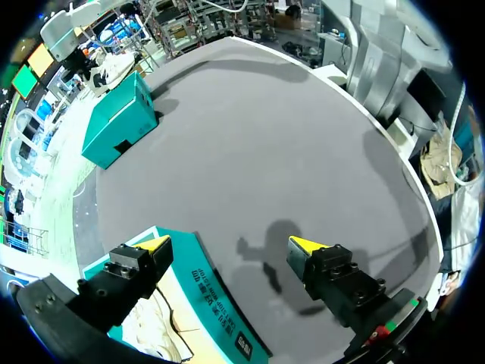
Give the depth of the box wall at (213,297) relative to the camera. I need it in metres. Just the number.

0.226

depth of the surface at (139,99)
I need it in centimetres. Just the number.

40.8

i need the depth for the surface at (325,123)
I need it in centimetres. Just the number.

38.0

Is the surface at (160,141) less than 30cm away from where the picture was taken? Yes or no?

no

